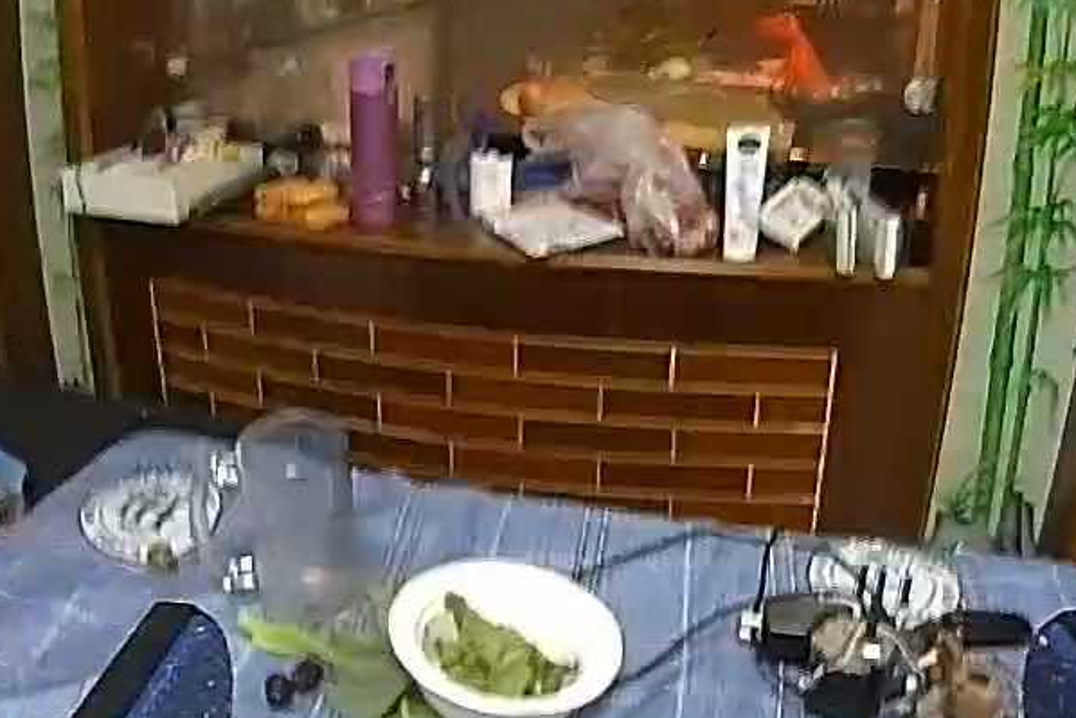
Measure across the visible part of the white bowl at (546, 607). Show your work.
Real span ≈ 15.1 cm
Edges: (393, 647), (621, 647)
Apparent span = 621 - 393 = 228 px
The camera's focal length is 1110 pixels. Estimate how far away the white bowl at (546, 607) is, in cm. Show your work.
Depth = focal length · real span / apparent span = 1110 · 15.1 / 228 = 73.5 cm
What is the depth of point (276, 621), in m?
0.761
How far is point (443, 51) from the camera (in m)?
1.511
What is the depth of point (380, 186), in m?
1.418
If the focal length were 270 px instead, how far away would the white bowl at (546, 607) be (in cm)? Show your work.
Depth = focal length · real span / apparent span = 270 · 15.1 / 228 = 17.9 cm
